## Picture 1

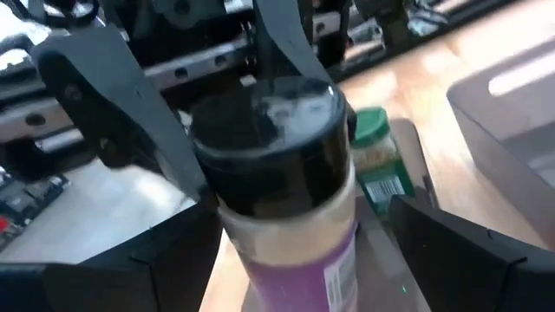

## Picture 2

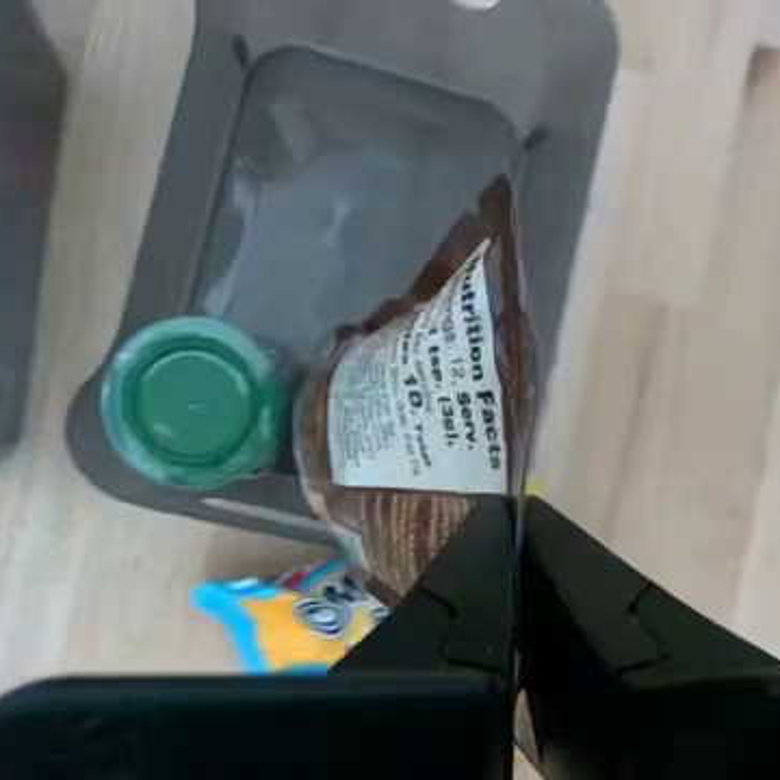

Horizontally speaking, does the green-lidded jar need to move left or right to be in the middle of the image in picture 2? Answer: right
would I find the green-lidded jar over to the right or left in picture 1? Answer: right
